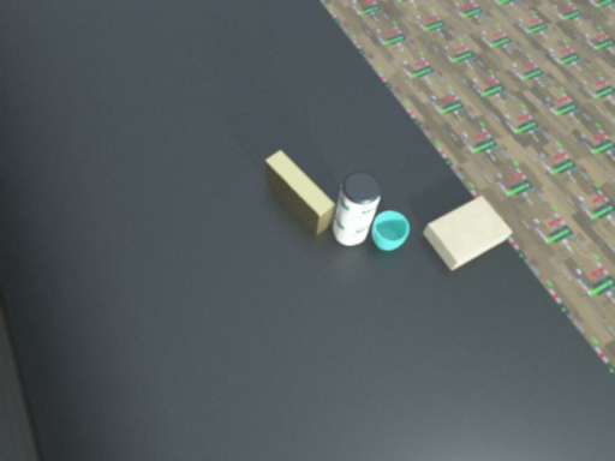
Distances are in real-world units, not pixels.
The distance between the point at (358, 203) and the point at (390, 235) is 14.9 cm.
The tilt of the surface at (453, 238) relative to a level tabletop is 0 degrees.
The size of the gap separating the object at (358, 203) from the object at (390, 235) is 0.7 cm.
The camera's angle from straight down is 27 degrees.
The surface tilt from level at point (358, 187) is 0 degrees.
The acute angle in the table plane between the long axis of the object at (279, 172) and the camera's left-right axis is 49 degrees.
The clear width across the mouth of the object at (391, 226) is 4.9 cm.
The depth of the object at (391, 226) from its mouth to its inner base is 4.0 cm.
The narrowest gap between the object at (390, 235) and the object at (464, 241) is 3.6 cm.
